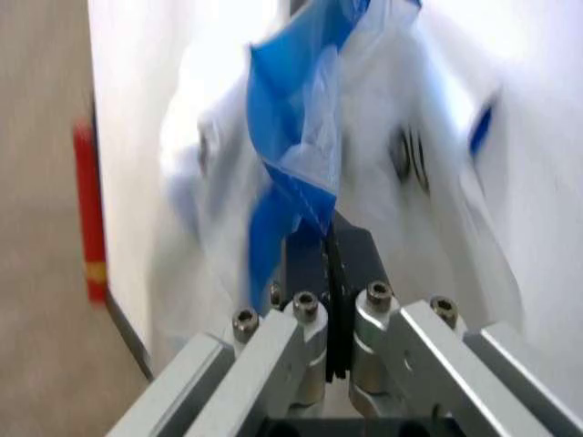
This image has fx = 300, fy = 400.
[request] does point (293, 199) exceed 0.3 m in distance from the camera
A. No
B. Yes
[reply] A
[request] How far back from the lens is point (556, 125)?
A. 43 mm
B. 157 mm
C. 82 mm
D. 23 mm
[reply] B
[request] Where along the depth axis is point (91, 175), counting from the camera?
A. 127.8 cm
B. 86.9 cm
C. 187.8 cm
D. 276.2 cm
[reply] B
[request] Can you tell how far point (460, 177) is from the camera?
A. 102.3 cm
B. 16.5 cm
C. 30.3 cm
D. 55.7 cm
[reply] B
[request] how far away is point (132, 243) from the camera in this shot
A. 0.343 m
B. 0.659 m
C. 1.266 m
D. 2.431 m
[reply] B
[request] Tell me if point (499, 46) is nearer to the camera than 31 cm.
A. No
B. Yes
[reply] B
